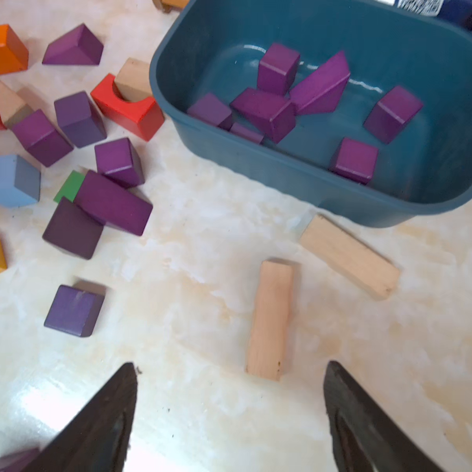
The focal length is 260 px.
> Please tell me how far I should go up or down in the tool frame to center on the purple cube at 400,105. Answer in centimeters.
Move the gripper 7.3cm up.
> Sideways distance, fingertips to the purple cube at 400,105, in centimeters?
Looks like 14.7cm to the right.
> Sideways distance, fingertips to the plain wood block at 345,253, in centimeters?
Looks like 9.1cm to the right.
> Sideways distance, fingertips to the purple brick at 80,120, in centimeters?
Looks like 13.1cm to the left.
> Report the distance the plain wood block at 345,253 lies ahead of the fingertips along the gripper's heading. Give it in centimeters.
Estimated 11.6cm.
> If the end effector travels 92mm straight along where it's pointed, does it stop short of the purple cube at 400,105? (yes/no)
yes
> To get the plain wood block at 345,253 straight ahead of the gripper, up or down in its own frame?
It's down in the gripper's frame.
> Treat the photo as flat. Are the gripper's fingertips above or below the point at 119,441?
The gripper's fingertips appear above the point at 119,441 in the photo.
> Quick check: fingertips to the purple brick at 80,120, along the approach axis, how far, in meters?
Close to 0.182m.
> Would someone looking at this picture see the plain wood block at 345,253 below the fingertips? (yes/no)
No.
